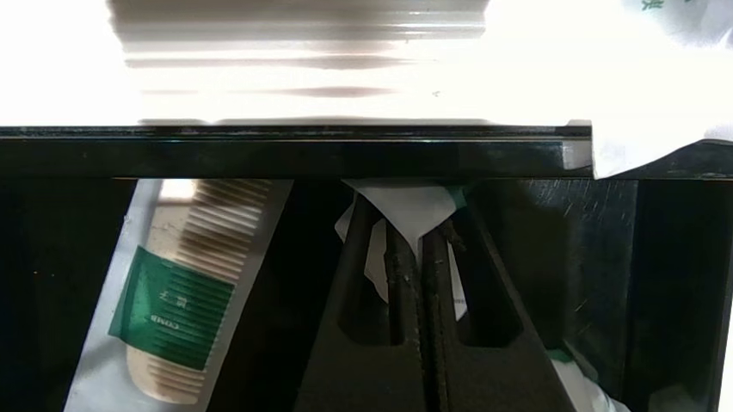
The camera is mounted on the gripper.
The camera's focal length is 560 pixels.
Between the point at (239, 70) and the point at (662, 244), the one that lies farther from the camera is the point at (662, 244).
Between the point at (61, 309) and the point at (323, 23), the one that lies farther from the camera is the point at (61, 309).
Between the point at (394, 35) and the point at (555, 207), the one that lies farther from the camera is the point at (555, 207).
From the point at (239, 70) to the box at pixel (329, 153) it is 0.9 inches.
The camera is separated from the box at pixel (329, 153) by 4.1 inches.
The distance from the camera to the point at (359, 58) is 4.0 inches.
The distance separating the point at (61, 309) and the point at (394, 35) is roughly 5.0 inches.
